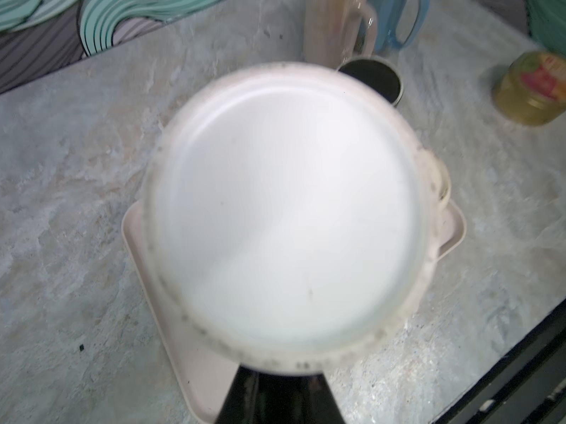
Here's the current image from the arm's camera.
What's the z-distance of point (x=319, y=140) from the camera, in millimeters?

61 millimeters or so.

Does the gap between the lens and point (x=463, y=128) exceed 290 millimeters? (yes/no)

yes

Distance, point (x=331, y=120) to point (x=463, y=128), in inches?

About 16.7 inches apart.

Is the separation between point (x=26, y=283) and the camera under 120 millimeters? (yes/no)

no

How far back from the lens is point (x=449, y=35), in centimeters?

45.2 centimeters.

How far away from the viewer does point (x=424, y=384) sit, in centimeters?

Point (x=424, y=384) sits about 25.2 centimeters away.

